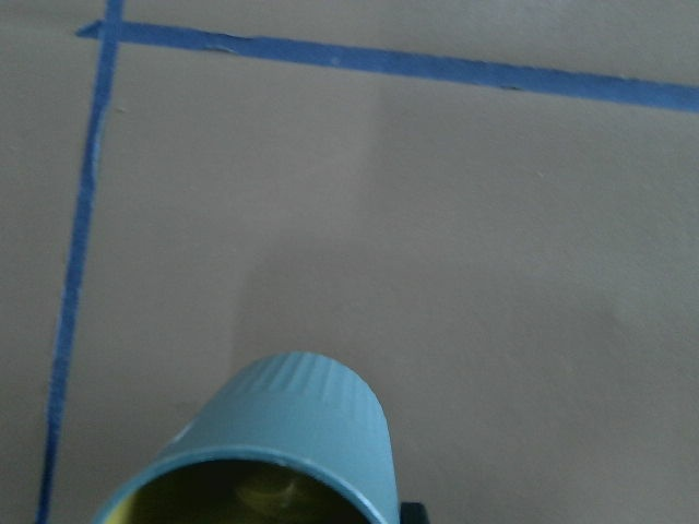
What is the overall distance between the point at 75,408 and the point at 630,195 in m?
0.276

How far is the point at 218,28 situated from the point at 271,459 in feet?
0.640

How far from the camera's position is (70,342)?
254mm

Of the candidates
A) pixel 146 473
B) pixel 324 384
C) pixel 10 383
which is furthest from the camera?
pixel 10 383

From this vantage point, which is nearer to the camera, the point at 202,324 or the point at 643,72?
the point at 643,72

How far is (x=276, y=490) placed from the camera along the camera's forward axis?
7.61 inches

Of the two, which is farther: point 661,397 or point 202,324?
point 202,324

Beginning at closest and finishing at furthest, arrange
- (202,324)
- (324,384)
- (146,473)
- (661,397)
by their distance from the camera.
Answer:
(146,473) < (324,384) < (661,397) < (202,324)

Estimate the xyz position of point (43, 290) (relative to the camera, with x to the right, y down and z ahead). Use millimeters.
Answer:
(-156, 16, 256)

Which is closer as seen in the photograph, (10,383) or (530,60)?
(530,60)

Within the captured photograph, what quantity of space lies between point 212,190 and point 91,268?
0.075 meters

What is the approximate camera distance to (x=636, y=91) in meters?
0.202

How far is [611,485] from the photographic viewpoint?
0.208 metres

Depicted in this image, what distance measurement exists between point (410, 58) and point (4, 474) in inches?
11.48

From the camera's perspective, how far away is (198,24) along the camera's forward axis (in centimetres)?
23.7

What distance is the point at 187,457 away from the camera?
12.7cm

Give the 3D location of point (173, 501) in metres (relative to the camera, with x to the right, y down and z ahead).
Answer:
(-0.057, 0.078, 0.163)

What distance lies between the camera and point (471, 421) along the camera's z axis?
0.218m

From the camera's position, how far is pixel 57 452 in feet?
0.843

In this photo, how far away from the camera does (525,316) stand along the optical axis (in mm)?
212

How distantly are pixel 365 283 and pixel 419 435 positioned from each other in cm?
7.1

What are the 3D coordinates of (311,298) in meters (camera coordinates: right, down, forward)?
(-0.018, 0.017, 0.230)

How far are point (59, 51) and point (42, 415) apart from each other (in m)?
0.184
